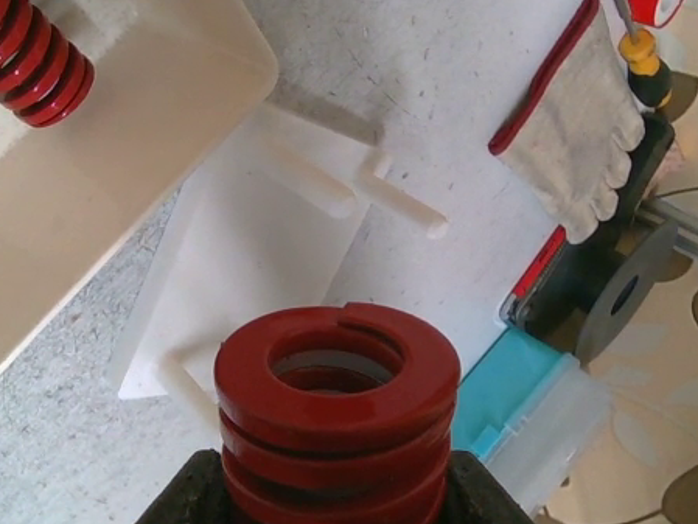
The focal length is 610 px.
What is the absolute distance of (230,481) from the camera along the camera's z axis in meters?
0.076

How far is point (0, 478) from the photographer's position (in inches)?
11.28

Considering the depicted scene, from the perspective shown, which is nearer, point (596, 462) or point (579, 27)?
point (579, 27)

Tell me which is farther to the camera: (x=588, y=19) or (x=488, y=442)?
(x=488, y=442)

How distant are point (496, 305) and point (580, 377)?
119 millimetres

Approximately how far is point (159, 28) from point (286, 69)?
81 mm

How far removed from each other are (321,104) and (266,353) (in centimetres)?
24.7

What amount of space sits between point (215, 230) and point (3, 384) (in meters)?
0.115

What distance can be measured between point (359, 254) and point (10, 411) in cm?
22.2

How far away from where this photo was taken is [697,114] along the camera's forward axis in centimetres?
66.2

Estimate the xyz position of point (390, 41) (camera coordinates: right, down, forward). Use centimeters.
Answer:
(2.2, -11.7, 32.2)

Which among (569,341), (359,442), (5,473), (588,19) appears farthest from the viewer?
(569,341)

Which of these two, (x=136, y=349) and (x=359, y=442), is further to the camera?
(x=136, y=349)

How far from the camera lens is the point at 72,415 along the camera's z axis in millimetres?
299

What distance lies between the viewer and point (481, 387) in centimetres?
65.5

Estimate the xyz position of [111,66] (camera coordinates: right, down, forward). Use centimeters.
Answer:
(-8.4, -6.9, 21.3)

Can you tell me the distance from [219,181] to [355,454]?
0.711 feet

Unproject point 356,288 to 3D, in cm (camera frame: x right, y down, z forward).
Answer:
(0.5, 1.8, 42.5)

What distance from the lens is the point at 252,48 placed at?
0.608 feet

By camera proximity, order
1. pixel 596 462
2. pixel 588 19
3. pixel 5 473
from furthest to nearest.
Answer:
1. pixel 596 462
2. pixel 588 19
3. pixel 5 473

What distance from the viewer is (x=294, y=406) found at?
71 mm

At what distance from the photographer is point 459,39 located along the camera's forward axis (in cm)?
36.3

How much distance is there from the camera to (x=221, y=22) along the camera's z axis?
183 mm
